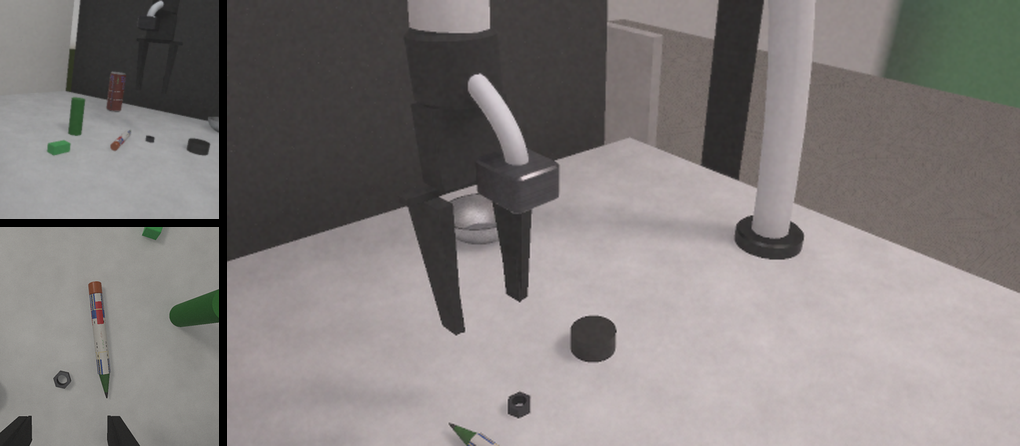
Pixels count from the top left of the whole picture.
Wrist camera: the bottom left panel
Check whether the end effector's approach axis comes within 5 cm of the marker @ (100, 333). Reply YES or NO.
NO

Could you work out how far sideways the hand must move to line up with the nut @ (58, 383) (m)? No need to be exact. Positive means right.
-0.02

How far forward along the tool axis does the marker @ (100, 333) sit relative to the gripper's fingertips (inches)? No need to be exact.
4

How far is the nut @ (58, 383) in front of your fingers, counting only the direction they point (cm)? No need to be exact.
10

